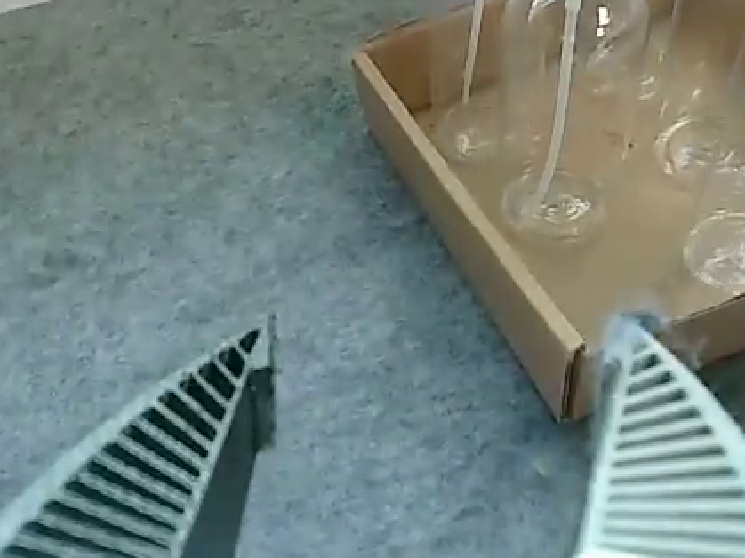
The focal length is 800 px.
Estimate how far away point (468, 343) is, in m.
0.264
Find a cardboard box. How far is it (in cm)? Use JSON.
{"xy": [521, 294], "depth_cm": 22.5}
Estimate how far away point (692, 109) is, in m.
0.310
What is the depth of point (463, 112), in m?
0.330
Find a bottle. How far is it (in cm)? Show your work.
Position in the image: (576, 18)
Endpoints: (504, 21), (648, 21)
Span in the image = 648 − 504 = 144 px
Real span ≈ 4.0 cm
Depth = focal length × real span / span in the image = 800 × 4.0 / 144 = 22.2 cm
